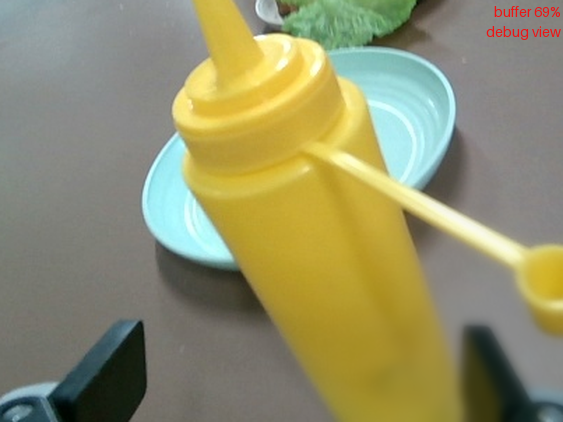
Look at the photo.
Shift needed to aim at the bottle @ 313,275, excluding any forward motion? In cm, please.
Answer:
Right: 0.3 centimeters, up: 3.3 centimeters
